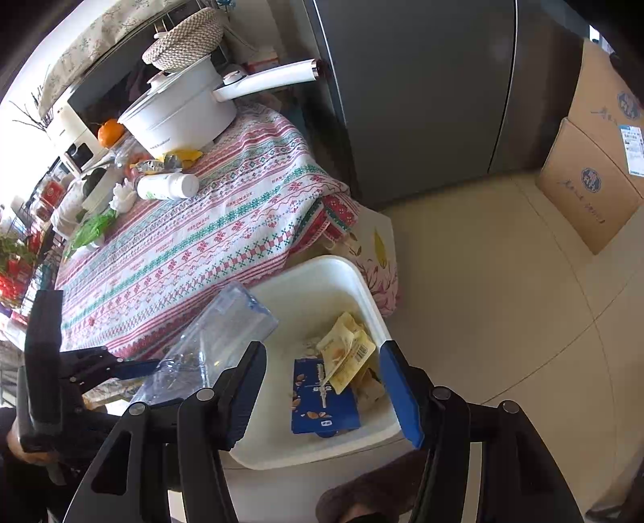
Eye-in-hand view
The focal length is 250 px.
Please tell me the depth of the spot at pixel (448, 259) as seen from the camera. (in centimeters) 53.0 cm.
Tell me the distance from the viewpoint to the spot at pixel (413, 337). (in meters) 0.483 m.
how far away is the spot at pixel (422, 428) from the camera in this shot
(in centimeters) 6.4 cm.
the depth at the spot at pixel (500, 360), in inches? 16.5 in.
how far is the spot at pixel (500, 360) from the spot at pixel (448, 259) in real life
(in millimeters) 265 mm.
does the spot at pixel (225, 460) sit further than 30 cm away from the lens Yes.
